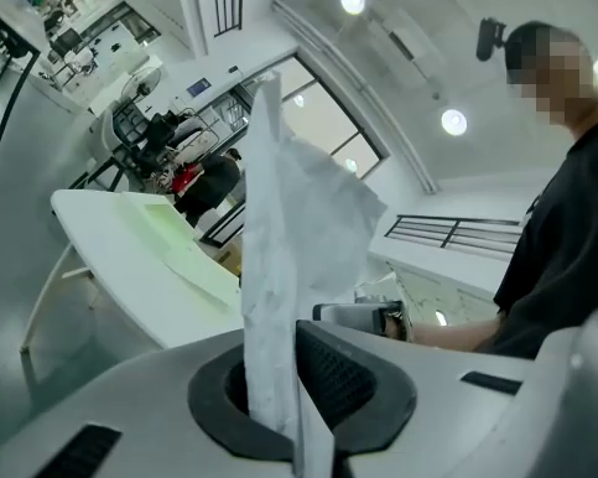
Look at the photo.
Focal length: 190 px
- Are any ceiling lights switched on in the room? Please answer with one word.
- Yes
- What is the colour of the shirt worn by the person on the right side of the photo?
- The shirt worn by the person on the right is black.
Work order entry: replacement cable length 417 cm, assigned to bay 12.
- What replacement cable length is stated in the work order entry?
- The stated replacement cable length is 417 cm.
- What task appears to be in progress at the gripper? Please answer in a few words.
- Gripping a thin, crumpled white item.
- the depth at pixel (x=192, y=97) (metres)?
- About 2.8 m.
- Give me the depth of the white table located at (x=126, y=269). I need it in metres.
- It's roughly 0.3 m from the lens.
